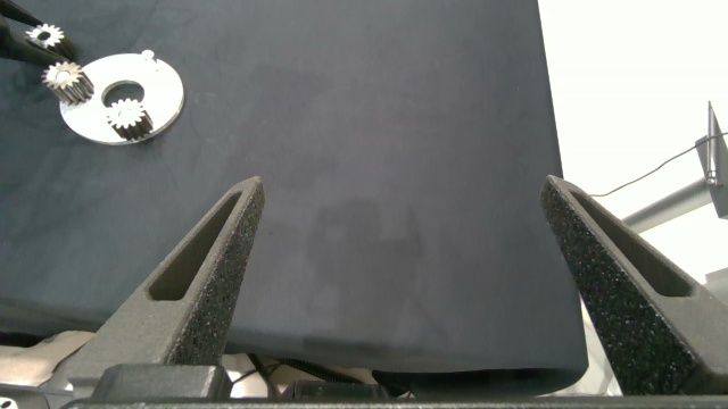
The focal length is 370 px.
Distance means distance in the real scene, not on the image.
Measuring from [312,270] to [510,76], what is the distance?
414mm

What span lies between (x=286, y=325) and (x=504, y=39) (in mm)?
538

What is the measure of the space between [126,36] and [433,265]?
50.9 centimetres

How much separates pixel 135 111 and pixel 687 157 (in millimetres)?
960

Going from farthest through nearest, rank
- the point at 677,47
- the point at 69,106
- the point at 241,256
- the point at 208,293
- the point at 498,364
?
the point at 677,47, the point at 69,106, the point at 498,364, the point at 241,256, the point at 208,293

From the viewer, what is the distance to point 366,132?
0.485 meters

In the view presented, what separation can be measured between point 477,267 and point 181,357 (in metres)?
0.395

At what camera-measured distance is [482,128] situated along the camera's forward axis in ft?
1.675

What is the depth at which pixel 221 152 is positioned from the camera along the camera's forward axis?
17.60 inches

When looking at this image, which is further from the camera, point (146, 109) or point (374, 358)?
point (146, 109)

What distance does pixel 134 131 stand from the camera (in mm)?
423

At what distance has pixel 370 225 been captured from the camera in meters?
0.433

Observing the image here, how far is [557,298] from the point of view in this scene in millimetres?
426

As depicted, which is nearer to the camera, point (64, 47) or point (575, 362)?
point (575, 362)

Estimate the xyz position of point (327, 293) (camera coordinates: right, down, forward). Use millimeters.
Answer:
(-45, 95, 396)

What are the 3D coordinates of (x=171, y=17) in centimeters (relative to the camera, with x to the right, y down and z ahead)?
(-28.3, -26.9, 52.3)

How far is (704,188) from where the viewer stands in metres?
0.708

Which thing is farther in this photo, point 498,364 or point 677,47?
point 677,47

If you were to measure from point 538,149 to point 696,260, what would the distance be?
0.547 metres

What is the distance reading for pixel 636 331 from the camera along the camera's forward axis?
80mm

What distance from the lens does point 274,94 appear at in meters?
0.491

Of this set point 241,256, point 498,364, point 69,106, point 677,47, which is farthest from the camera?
point 677,47

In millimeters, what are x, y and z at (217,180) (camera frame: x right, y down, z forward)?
(-178, -30, 433)
